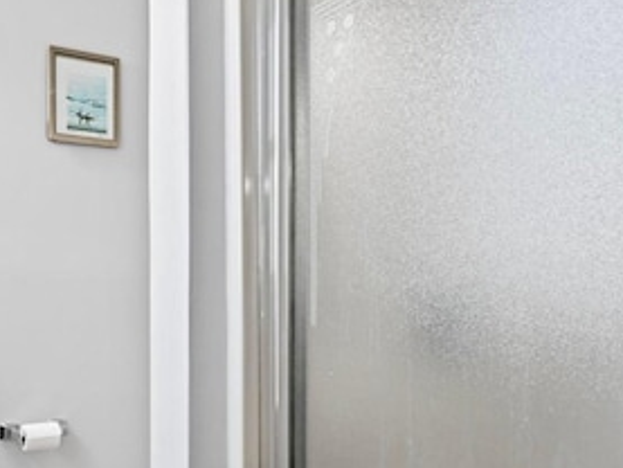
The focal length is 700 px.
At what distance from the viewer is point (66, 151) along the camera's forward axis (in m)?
2.18

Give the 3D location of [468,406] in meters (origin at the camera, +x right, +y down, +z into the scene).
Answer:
(0.18, 0.20, 0.84)

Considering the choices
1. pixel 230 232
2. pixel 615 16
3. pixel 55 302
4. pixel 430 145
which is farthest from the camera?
pixel 55 302

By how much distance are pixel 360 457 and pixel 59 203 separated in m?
1.53

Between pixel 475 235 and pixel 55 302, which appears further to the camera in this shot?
pixel 55 302

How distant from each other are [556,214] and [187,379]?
1.86ft

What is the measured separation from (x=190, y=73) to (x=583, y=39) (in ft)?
1.86

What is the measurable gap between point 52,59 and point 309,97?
139cm

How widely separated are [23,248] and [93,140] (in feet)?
1.41

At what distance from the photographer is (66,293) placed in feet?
7.04

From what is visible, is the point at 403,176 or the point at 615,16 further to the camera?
the point at 403,176

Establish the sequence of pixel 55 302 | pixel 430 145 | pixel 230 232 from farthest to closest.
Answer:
pixel 55 302 → pixel 230 232 → pixel 430 145

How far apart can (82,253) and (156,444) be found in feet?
4.00

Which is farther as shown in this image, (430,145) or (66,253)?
(66,253)

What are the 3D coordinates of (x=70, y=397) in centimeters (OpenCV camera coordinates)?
(-78, 53, 212)

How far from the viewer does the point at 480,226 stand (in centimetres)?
85

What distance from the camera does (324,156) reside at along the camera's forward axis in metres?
1.07

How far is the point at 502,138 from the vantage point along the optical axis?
2.77 ft

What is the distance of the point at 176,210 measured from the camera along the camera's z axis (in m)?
1.11

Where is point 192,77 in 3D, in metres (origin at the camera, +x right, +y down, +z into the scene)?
(-0.19, -0.25, 1.12)

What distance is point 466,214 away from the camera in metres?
0.87

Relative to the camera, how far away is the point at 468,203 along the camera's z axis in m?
0.87

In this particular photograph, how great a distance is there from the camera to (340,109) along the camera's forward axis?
3.45ft
